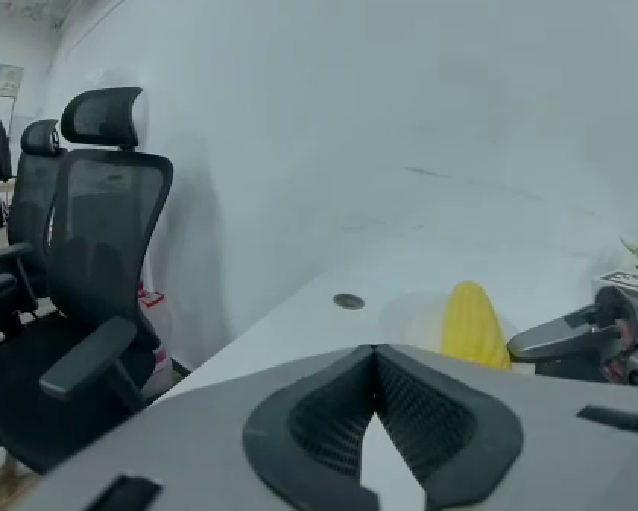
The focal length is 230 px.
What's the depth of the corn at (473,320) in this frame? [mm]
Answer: 166 mm
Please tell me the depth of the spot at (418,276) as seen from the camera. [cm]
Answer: 53.7 cm
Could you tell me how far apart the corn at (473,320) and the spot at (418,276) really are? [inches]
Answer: 15.3 in
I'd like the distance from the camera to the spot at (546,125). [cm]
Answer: 32.6 cm
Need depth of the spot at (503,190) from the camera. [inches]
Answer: 16.1 in
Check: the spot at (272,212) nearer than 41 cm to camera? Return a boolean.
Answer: False
